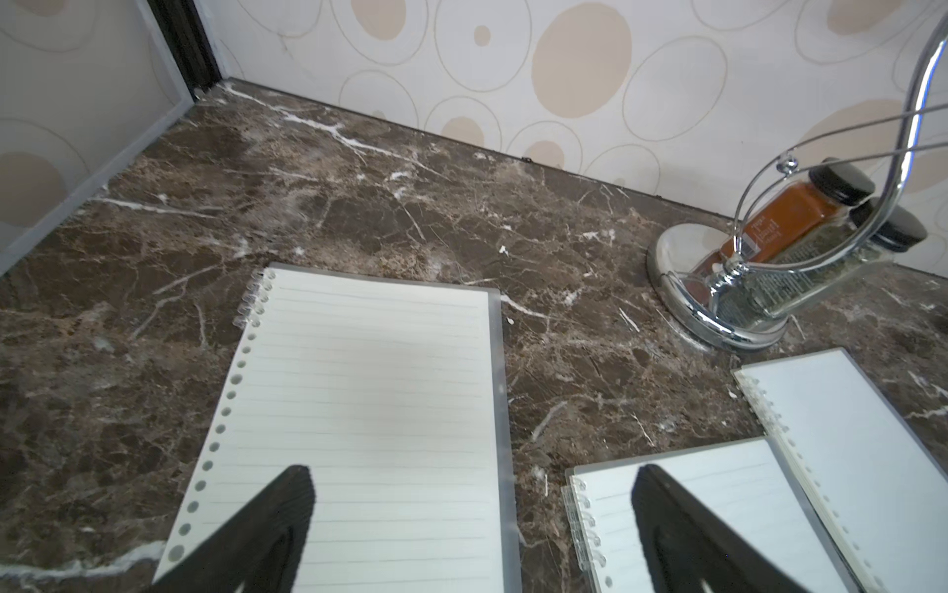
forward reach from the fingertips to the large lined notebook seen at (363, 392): 11.7 cm
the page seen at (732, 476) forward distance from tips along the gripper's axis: 10.3 cm
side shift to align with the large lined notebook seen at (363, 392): left: 7.5 cm
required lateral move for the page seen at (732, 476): right
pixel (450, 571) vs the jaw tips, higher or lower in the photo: lower
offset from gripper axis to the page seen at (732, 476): right: 19.8 cm, then down: 13.9 cm
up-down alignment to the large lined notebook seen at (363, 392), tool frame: down: 7.3 cm
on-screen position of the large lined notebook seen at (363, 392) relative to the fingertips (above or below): above
